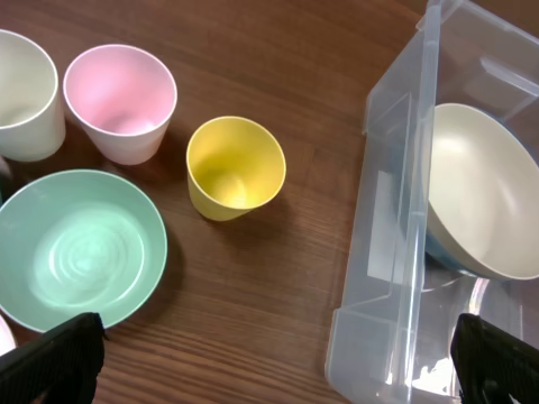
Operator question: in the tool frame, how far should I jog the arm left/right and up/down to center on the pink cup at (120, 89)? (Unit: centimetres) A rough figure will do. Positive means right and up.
[-14, 2]

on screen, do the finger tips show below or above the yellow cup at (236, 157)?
below

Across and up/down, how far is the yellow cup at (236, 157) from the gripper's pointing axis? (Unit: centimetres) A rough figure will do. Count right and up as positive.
[-4, -4]

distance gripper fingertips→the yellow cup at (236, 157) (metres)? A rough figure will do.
0.26

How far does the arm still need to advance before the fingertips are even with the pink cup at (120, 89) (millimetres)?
250

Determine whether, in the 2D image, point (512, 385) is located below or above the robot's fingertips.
below

